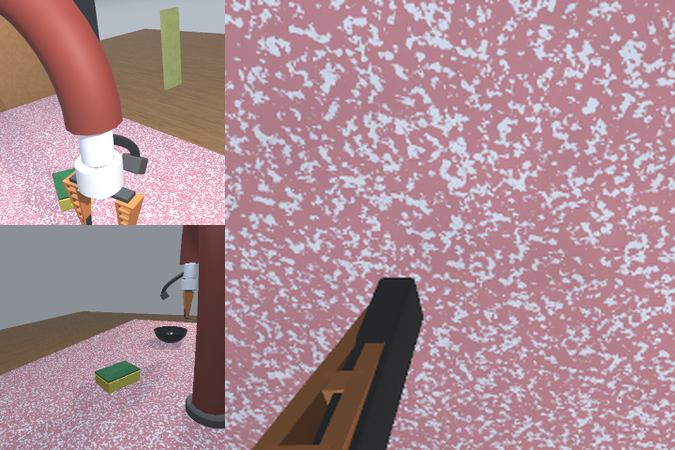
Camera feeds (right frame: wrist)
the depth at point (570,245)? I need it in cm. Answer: Roughly 26.0 centimeters from the viewpoint.
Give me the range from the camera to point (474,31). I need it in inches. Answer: The camera is 8.1 inches from point (474,31).
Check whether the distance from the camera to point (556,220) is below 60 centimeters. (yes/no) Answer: yes
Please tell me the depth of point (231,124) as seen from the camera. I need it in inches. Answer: 10.3 inches or so.
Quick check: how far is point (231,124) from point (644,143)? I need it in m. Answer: About 0.189 meters apart.
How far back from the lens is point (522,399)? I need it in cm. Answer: Somewhere near 34.3 centimeters.
